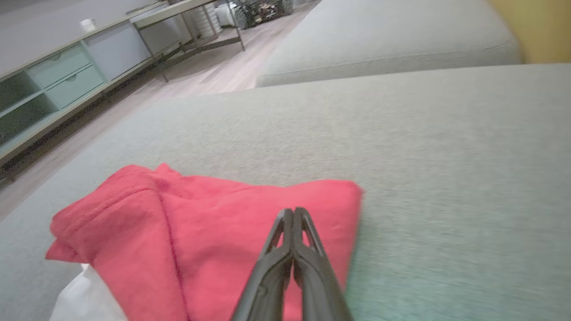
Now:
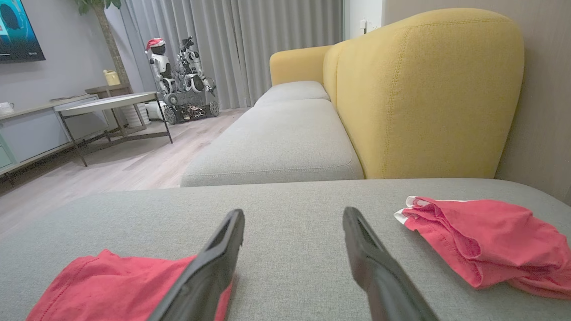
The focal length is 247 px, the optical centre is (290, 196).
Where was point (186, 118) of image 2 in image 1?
[258, 20]
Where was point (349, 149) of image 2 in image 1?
[500, 24]
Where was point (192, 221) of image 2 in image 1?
[273, 128]
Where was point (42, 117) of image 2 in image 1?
[121, 31]
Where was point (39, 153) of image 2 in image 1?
[125, 70]
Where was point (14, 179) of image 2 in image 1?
[111, 97]
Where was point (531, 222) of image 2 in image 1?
out of view
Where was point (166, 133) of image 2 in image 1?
[238, 39]
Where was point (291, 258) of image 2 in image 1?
[457, 196]
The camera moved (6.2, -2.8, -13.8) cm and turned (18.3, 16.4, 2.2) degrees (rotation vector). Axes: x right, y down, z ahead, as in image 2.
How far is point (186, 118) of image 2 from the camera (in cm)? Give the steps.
Same point in image 1: (258, 20)
Lens distortion: small
Without the rotation = (258, 20) rotated by (-18.3, -16.4, -2.2) degrees = (187, 114)
Shift in y = 114 - 118 = -4 px, too small to triangulate
Estimated depth ~ 319.3 cm
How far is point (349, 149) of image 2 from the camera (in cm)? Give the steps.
Same point in image 1: (500, 24)
Lens distortion: too large to triangulate
Estimated depth ~ 78.1 cm
